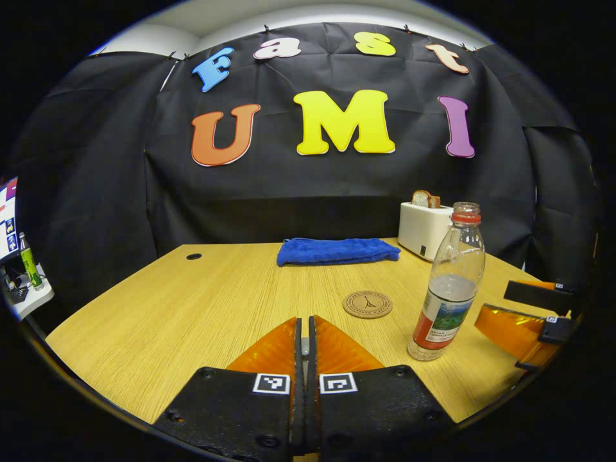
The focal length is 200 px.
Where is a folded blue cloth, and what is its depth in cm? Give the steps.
Pixel: (338, 251)
Edges: (278, 252), (399, 249)
Span in pixels = sqrt((399 - 278)**2 + (252 - 249)**2) = 121 px
Physical span ~ 34.7 cm
Depth = focal length * physical span / span in pixels = 200 * 34.7 / 121 = 57.4 cm
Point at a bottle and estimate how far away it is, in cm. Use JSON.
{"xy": [447, 289], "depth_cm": 16.1}
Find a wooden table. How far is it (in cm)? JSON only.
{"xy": [187, 302], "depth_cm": 34.4}
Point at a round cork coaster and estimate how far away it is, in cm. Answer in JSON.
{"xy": [367, 304], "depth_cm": 34.2}
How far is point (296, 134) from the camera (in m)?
0.643
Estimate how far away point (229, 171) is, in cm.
68.9
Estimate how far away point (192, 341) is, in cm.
23.7
